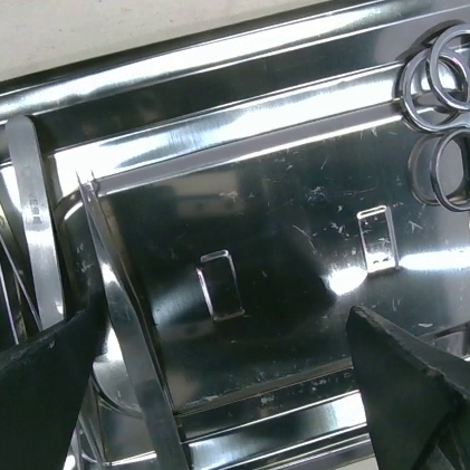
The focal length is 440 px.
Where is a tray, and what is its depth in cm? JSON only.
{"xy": [248, 149], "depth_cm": 14.8}
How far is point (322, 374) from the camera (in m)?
0.170
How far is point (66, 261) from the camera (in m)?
0.148
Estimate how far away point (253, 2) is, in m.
0.139
